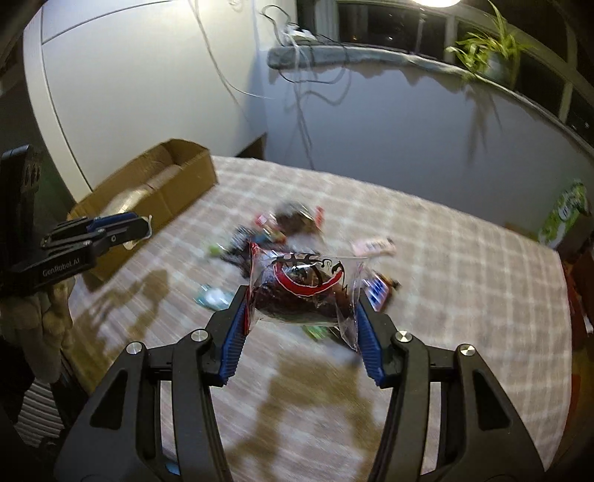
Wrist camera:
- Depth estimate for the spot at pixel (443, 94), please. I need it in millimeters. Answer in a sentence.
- Looking through the camera, the spot at pixel (443, 94) is about 450 millimetres away.
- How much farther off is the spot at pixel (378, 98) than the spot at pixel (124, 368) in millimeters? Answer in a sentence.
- The spot at pixel (378, 98) is farther from the camera than the spot at pixel (124, 368) by 505 millimetres.
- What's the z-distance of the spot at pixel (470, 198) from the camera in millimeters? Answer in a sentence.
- From where the picture was taken, the spot at pixel (470, 198) is about 612 millimetres away.
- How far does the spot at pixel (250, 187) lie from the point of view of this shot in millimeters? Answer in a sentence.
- The spot at pixel (250, 187) appears at a camera distance of 342 millimetres.
